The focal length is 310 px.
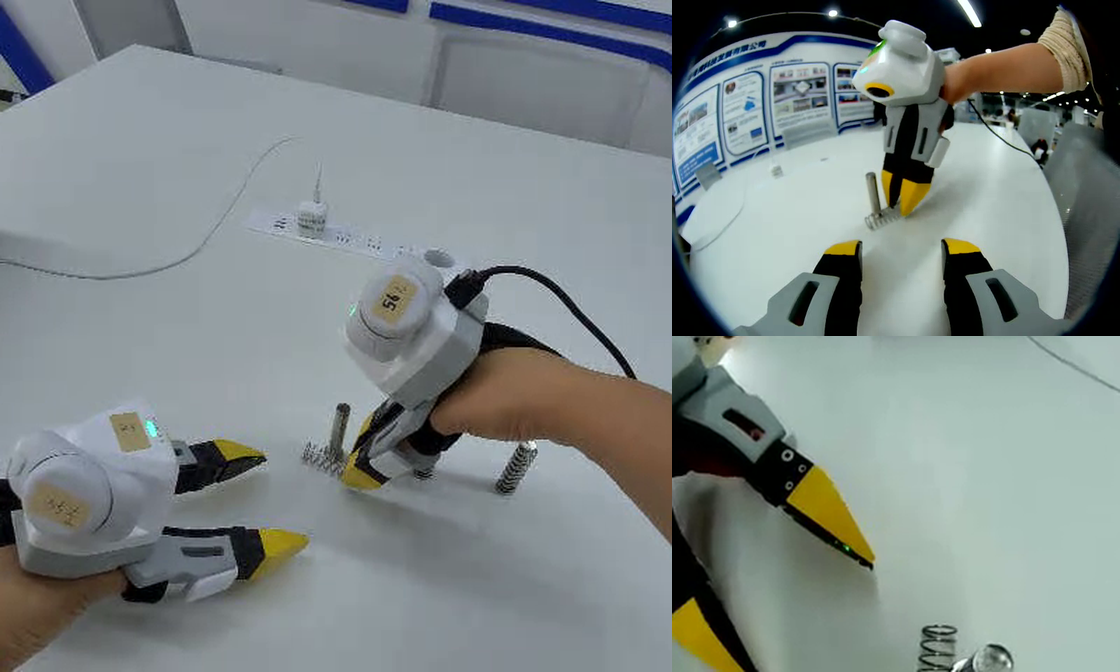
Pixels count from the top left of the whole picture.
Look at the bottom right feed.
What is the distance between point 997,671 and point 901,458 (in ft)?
0.48

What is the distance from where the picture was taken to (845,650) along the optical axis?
12.9 centimetres

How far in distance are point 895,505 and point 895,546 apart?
0.03 m

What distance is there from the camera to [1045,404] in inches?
8.86

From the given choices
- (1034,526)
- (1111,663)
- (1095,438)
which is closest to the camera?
(1111,663)

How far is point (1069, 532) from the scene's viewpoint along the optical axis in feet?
0.51

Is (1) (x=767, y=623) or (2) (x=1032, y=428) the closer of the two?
(1) (x=767, y=623)

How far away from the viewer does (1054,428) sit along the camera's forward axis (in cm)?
20.7

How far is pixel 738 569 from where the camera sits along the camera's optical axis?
16.0 centimetres

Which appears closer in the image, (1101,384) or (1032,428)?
(1032,428)

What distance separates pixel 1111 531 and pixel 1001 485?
74mm

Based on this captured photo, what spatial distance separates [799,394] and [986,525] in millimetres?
199

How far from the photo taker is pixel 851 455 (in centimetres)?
20.1

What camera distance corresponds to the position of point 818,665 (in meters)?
0.13

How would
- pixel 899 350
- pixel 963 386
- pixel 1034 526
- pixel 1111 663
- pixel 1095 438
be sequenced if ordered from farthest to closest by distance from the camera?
pixel 899 350
pixel 963 386
pixel 1095 438
pixel 1034 526
pixel 1111 663

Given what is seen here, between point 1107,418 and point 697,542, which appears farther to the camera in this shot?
point 1107,418

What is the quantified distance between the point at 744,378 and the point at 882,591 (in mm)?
294

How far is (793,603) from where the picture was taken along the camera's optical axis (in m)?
0.14

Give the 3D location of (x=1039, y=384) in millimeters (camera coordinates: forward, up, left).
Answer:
(244, 114, -123)

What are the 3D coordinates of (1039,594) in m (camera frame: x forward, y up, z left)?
(0.136, -0.043, -0.070)

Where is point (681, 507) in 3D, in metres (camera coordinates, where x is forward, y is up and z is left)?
(0.196, 0.006, 0.162)

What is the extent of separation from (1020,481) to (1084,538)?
51mm

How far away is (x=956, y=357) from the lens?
0.27m
